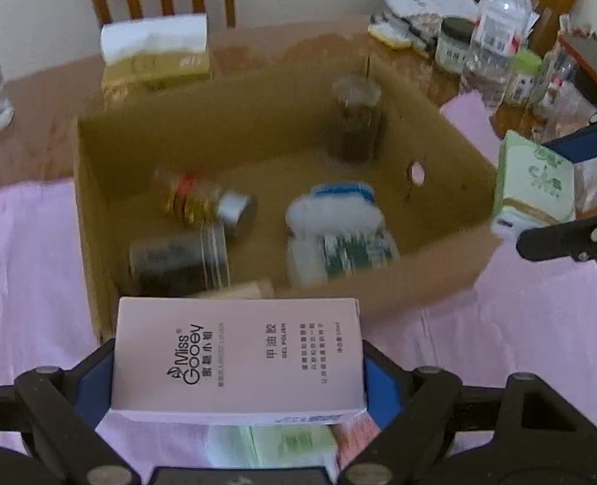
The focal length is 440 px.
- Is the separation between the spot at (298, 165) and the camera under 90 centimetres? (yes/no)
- yes
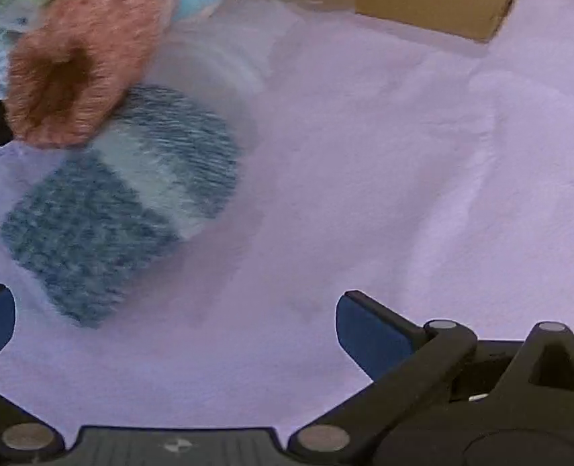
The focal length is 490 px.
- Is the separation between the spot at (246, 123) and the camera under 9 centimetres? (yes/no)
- no
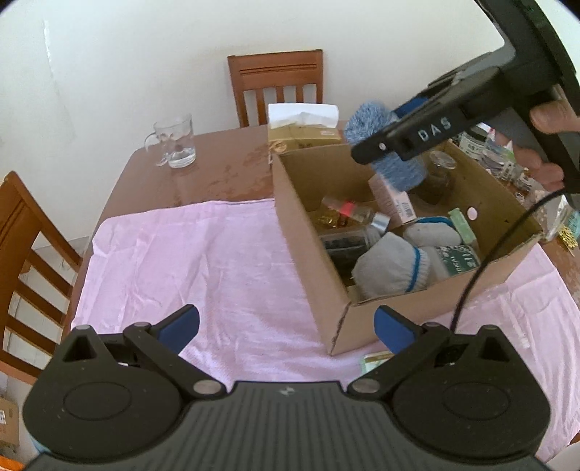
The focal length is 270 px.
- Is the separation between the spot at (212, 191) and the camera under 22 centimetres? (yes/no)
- no
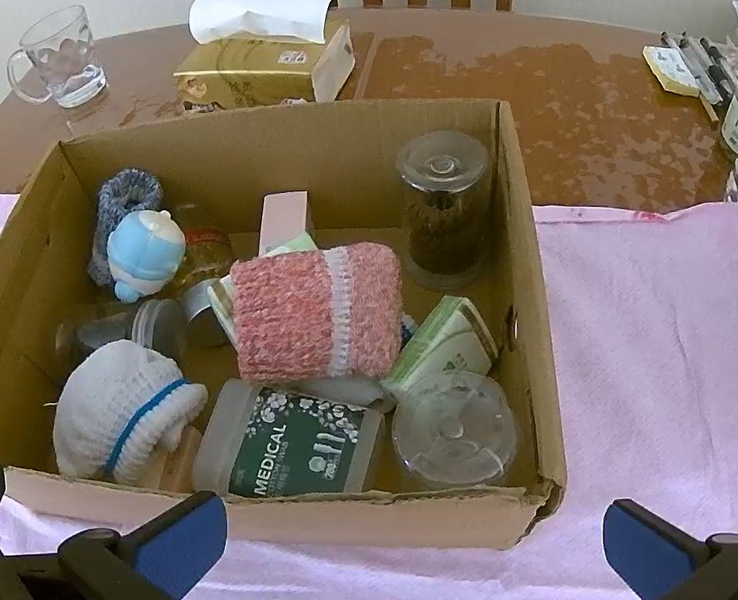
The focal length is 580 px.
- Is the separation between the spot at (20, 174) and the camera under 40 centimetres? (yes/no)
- no
